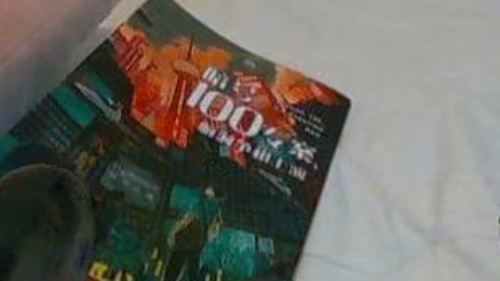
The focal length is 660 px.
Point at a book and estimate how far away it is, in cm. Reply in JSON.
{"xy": [199, 142], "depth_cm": 34.6}
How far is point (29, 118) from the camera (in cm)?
30.5
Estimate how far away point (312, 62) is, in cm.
49.3
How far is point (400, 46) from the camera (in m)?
0.512
